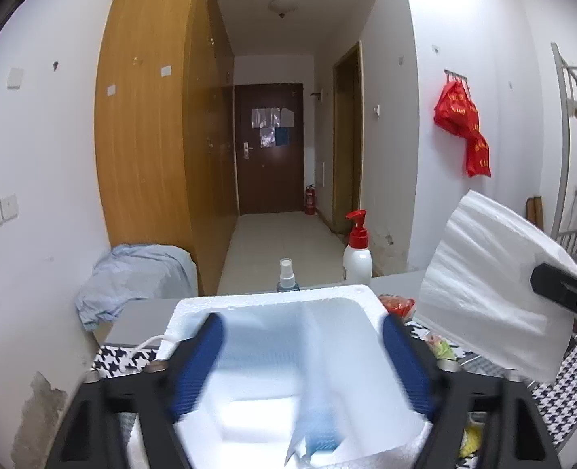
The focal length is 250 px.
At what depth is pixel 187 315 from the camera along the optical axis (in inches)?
7.51

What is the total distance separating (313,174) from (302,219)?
2.639ft

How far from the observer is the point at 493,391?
0.046 m

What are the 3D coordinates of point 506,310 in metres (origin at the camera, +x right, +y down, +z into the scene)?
(0.126, 0.042, 0.098)

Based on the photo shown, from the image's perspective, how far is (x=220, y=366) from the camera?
0.717ft

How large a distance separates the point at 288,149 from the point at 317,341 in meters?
3.699

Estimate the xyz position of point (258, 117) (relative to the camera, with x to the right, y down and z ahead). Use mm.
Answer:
(-457, -1753, 3432)

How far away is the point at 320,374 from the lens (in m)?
0.239

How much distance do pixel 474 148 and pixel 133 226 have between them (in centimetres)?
208.9

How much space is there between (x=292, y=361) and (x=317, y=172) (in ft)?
11.689

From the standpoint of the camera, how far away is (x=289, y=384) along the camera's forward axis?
242 mm

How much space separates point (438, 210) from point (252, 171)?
290.3 centimetres

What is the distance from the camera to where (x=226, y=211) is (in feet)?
8.796

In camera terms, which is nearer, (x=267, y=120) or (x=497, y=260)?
(x=497, y=260)

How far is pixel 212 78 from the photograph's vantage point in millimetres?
1746

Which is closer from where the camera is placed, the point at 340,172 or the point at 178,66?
the point at 178,66

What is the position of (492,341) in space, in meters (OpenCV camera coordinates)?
(0.122, 0.063, 0.101)

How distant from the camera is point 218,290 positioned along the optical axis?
1.877 m

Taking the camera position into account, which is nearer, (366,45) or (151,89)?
(151,89)

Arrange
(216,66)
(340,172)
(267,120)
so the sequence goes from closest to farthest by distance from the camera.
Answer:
(216,66) → (340,172) → (267,120)

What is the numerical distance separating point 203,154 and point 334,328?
5.550 ft

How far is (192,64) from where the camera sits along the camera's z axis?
1.155 metres

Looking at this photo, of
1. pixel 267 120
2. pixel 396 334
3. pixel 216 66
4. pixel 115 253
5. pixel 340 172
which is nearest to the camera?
pixel 396 334
